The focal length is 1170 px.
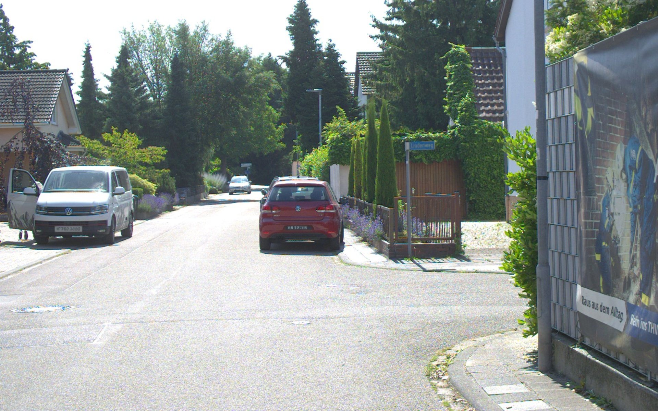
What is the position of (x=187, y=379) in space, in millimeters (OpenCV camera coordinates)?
(-1065, 1355, 8989)

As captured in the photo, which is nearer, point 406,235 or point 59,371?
point 59,371

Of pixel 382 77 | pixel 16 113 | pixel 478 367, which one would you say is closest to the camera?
pixel 478 367

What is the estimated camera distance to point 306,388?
867 cm

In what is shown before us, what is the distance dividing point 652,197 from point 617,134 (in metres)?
0.79

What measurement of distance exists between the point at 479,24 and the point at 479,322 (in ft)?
168

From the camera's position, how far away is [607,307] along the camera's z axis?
761 cm

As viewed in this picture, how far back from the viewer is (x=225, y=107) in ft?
245

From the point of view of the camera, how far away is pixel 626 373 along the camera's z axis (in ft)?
24.3

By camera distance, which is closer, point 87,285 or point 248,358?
point 248,358

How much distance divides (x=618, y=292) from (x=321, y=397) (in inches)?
86.8

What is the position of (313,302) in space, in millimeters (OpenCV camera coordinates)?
(-162, 1244, 14517)

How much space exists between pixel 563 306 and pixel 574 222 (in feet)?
2.60

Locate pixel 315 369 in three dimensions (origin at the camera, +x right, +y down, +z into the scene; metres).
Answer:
(-0.09, 1.34, 9.41)

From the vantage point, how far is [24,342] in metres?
11.3

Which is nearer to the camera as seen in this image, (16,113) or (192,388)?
(192,388)

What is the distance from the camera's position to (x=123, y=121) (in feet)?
214

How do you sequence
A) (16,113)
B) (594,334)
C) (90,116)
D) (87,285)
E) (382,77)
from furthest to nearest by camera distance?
(382,77), (90,116), (16,113), (87,285), (594,334)

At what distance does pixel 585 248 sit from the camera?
833 centimetres

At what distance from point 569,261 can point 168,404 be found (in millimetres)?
3144

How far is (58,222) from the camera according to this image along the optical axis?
28.5 meters

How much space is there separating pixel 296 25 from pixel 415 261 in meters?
57.3

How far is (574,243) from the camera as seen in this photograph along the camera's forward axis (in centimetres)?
869
